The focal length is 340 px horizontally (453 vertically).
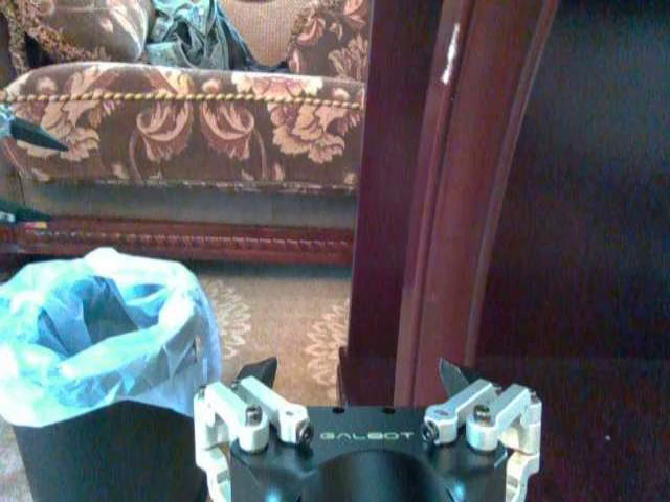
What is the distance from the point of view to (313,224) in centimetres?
102.5

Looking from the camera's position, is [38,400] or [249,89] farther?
[249,89]

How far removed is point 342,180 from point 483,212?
65.3cm

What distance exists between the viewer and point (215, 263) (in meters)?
1.13

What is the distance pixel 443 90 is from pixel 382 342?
21.14 inches

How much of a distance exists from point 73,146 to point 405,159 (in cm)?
79.6

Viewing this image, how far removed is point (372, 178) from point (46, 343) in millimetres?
522

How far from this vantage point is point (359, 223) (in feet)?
2.17

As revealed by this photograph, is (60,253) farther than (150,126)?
Yes

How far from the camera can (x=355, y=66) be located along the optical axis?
4.553 ft

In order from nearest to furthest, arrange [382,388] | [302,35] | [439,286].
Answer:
[439,286], [382,388], [302,35]

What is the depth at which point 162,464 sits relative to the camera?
463 millimetres

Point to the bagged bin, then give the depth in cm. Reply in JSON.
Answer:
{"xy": [106, 344], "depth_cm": 39.7}

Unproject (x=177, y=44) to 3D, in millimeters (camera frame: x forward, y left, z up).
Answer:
(1225, 580, 578)

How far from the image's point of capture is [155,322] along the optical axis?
51.5 centimetres

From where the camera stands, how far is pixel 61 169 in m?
0.83

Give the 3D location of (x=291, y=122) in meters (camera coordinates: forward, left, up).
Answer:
(0.858, 0.117, 0.254)

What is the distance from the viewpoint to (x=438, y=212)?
268mm
